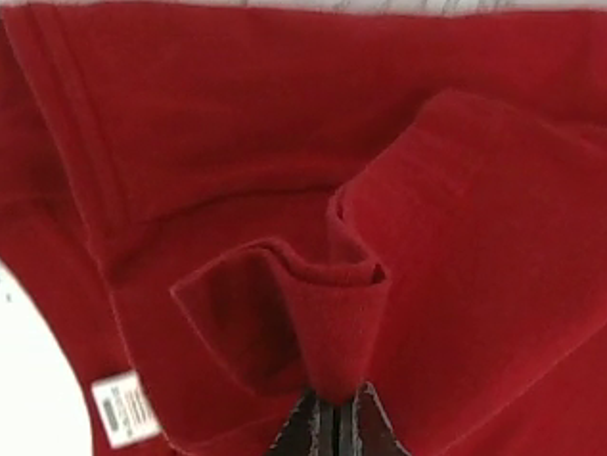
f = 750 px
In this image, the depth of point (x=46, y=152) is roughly 26.8 cm.
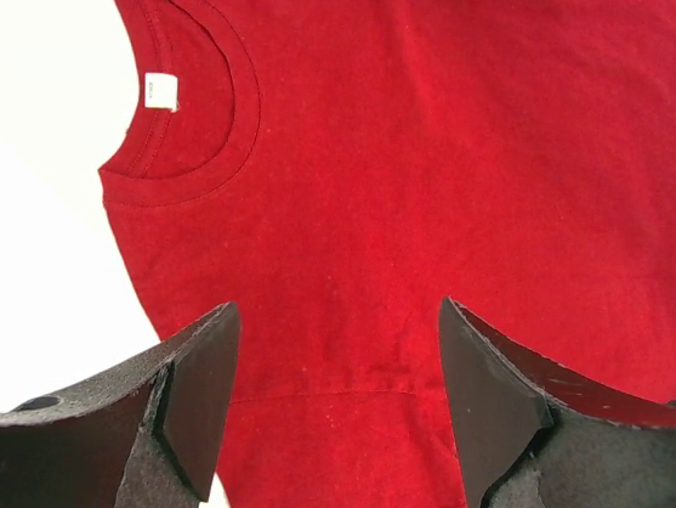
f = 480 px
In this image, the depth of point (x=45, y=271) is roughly 30.2 cm.
